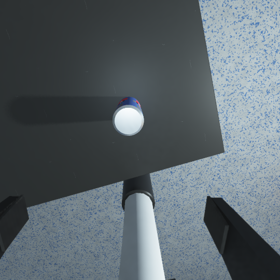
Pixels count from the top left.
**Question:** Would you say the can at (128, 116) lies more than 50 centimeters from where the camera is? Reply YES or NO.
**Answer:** NO

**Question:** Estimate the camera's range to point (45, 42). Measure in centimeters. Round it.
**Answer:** Roughly 38 centimeters

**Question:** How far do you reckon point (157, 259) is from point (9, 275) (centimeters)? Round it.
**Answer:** Roughly 186 centimeters

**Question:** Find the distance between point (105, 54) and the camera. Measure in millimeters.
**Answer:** Roughly 396 millimeters

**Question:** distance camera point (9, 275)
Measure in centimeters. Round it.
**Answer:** Roughly 149 centimeters

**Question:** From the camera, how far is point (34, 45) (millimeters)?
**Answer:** Roughly 384 millimeters

